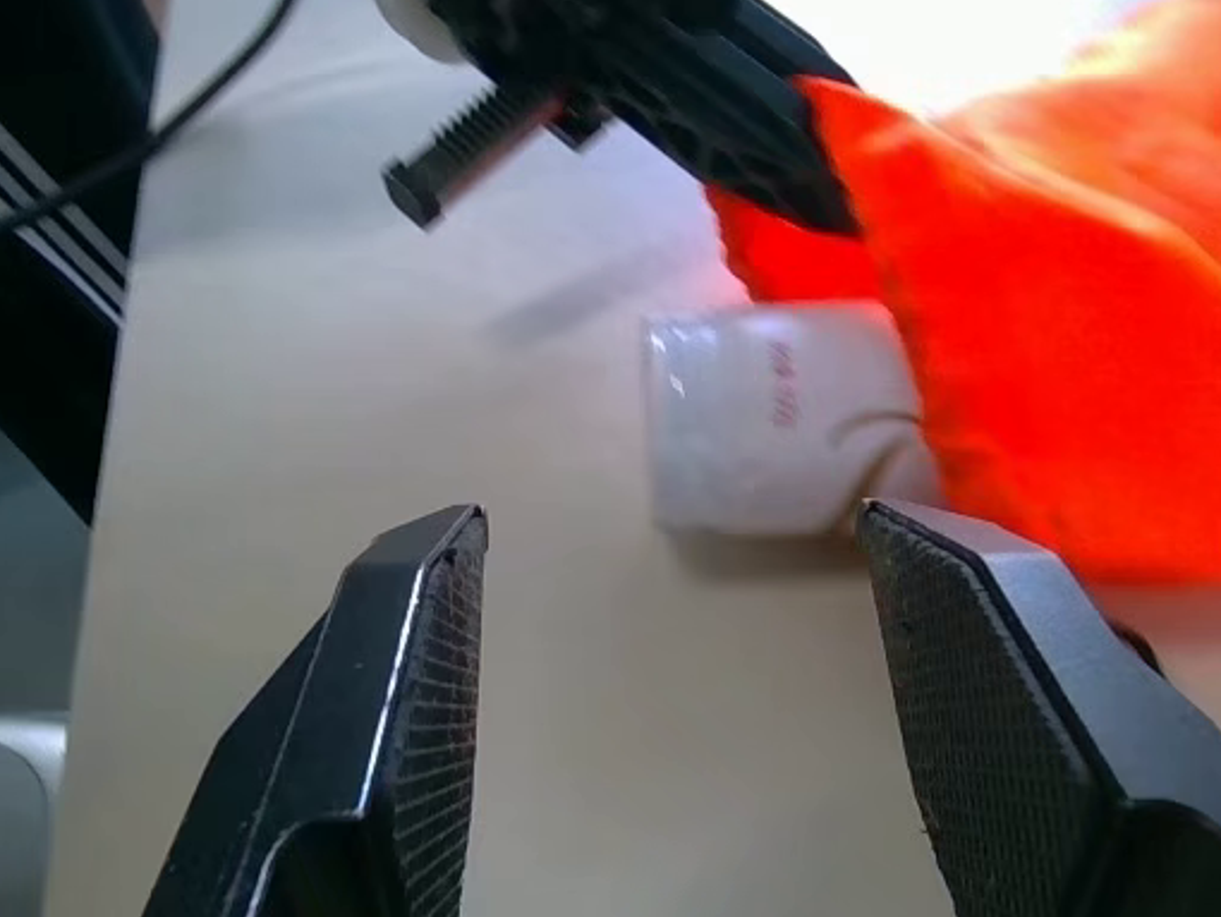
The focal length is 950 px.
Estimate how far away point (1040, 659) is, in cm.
6.6
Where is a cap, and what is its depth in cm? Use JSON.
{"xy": [767, 420], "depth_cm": 17.3}
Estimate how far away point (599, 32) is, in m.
0.192
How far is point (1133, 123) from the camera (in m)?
0.200
